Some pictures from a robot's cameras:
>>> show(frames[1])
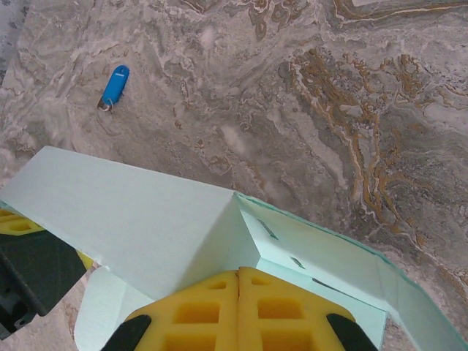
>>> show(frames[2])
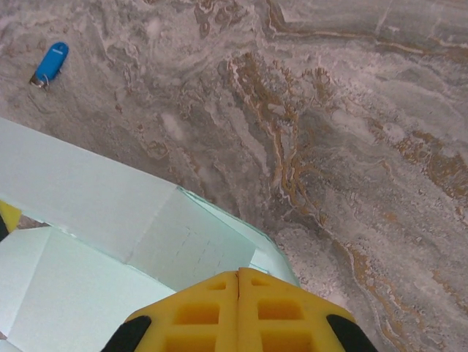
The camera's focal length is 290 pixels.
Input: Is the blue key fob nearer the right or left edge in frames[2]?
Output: left
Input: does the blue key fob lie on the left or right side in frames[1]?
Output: left
